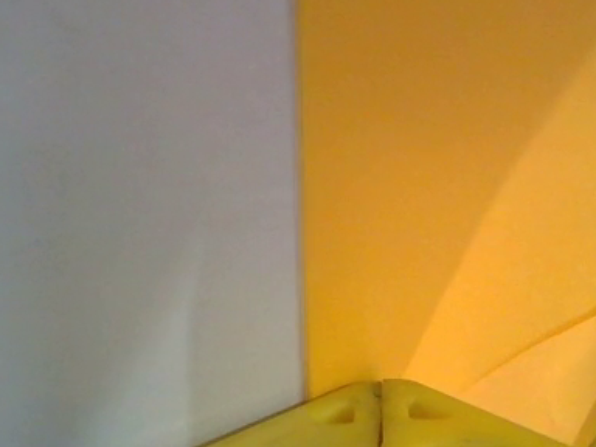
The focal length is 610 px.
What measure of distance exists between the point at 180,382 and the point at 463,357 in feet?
0.161

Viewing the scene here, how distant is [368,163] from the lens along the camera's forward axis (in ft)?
0.257

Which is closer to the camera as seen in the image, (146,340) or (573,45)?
(146,340)

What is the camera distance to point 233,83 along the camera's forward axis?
0.068 meters

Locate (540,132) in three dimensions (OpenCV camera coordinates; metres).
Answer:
(0.041, -0.015, 0.099)

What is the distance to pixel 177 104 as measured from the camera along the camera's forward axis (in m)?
0.065

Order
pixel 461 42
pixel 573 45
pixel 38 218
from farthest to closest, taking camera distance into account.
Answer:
pixel 573 45 → pixel 461 42 → pixel 38 218

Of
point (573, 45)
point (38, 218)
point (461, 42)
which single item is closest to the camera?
point (38, 218)

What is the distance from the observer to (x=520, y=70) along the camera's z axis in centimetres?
9.2

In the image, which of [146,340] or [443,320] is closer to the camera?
[146,340]

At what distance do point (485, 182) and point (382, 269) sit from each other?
22 mm

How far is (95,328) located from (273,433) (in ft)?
0.083

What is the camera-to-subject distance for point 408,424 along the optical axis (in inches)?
2.98

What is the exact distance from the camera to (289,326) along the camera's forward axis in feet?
0.268

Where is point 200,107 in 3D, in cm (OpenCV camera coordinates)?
(-1.0, -1.2, 6.6)

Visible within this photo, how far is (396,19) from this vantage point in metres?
0.075

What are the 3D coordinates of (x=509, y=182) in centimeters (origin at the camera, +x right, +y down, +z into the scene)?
(3.4, -0.7, 9.5)

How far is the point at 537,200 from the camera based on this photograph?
0.336 feet

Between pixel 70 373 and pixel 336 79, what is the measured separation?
0.043m

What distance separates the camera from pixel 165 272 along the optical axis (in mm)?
69

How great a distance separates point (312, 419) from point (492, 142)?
4.8 centimetres

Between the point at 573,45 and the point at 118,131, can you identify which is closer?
the point at 118,131

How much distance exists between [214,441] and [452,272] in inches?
1.61
